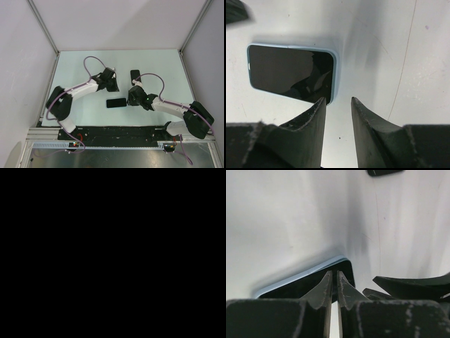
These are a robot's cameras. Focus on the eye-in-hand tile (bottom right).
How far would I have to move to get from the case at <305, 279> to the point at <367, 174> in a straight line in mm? 177mm
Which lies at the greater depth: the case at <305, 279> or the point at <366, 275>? The point at <366, 275>
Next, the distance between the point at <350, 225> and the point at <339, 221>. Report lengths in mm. 21mm
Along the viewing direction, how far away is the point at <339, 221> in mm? 221mm
